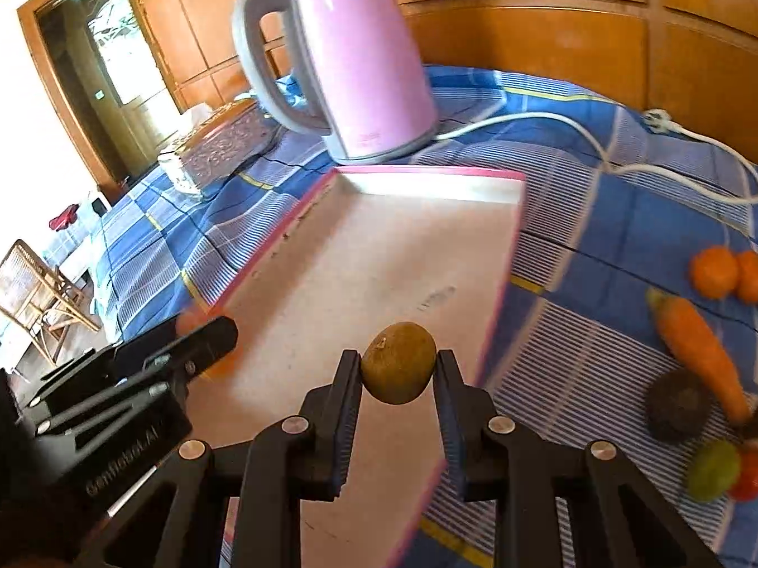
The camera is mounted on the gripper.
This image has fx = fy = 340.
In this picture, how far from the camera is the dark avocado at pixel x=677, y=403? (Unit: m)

0.119 m

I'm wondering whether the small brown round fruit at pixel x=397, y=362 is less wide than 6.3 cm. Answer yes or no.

yes

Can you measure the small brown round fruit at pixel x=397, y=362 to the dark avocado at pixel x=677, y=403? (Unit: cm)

14.6 cm

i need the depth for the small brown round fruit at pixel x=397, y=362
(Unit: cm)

10.4 cm

